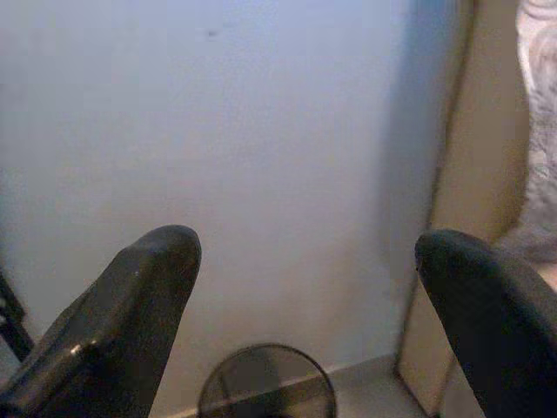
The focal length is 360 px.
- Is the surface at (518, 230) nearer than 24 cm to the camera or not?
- No.
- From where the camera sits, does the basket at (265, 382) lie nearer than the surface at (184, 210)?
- No.
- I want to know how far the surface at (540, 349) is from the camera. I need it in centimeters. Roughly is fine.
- Roughly 6 cm.
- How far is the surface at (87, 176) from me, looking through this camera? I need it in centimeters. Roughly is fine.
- Roughly 47 cm.
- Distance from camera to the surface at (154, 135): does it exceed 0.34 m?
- Yes.
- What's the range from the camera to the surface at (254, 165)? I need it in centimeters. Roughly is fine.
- Roughly 54 cm.
